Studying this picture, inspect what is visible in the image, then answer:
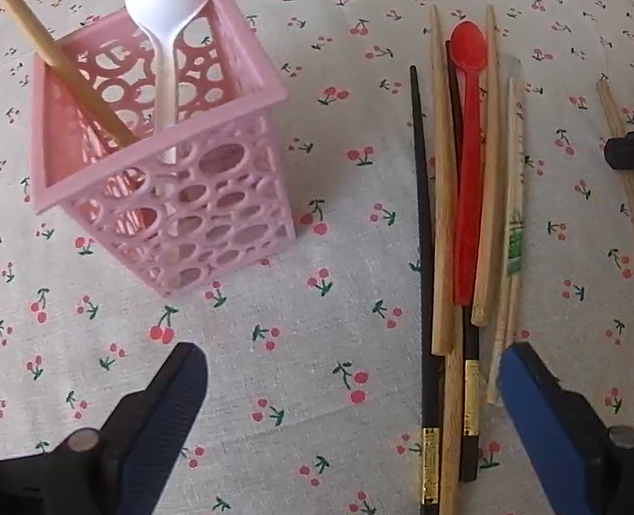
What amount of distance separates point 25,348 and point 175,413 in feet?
0.49

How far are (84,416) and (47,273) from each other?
3.04 inches

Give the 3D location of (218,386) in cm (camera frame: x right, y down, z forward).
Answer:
(-4.2, 5.5, 17.8)

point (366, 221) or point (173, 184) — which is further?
point (366, 221)

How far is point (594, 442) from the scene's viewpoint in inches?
2.63

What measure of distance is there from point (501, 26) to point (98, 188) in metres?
0.28

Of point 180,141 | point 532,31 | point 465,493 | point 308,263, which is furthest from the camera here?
point 532,31

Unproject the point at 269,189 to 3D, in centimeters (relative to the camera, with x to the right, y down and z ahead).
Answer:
(-1.7, -2.4, 15.5)

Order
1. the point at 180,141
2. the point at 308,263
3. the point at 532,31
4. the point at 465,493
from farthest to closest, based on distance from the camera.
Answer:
the point at 532,31, the point at 308,263, the point at 465,493, the point at 180,141

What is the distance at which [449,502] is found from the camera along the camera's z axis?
149 mm

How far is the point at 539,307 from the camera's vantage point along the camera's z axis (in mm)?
184

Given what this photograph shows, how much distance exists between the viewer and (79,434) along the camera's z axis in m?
0.07

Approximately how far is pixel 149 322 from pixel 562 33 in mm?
327

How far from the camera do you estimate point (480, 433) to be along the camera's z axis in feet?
0.54

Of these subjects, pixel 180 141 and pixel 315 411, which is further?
pixel 315 411

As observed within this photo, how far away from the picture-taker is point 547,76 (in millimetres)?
239

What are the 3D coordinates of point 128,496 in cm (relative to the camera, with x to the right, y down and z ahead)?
(-3.6, 4.4, 6.7)

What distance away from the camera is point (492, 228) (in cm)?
19.3

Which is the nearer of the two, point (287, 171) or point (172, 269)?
point (172, 269)

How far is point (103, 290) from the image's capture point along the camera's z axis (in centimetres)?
19.7

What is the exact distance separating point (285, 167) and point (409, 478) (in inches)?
6.15

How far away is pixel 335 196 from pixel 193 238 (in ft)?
0.26

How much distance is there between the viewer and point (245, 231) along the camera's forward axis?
6.86 inches
